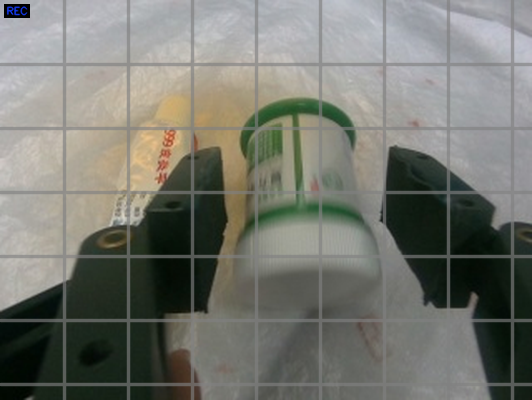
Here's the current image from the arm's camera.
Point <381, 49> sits 8in from the camera.
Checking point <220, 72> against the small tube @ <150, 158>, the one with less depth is the small tube @ <150, 158>.
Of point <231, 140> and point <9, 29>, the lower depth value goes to point <231, 140>.
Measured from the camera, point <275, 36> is 8in away.
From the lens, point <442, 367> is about 4in away.
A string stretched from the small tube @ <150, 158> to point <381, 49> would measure 6in.
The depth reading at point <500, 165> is 6in.
